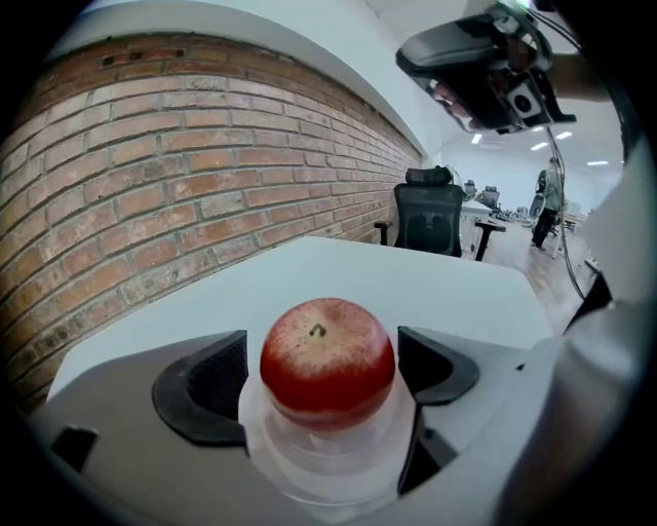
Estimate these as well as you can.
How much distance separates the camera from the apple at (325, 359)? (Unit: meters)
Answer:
I'd say 0.063 meters.
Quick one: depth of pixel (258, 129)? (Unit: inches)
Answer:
It's roughly 13.2 inches from the lens.
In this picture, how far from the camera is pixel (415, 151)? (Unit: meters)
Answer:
Pixel (415, 151) sits about 1.653 meters away.
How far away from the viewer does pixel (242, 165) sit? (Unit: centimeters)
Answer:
Close to 33.6 centimeters.
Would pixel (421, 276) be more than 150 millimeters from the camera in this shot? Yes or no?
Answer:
yes
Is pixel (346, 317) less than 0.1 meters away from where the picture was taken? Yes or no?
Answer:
yes
